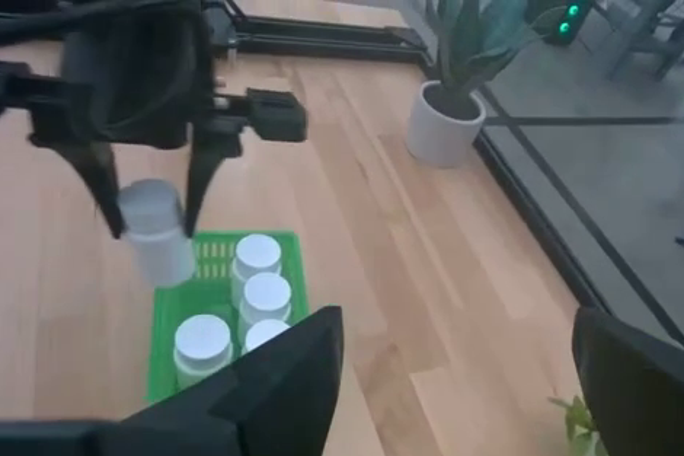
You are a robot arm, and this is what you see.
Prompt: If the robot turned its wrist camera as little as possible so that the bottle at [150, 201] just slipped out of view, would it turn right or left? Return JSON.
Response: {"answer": "right"}

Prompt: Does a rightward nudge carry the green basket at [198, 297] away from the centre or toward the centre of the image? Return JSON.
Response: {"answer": "toward the centre"}

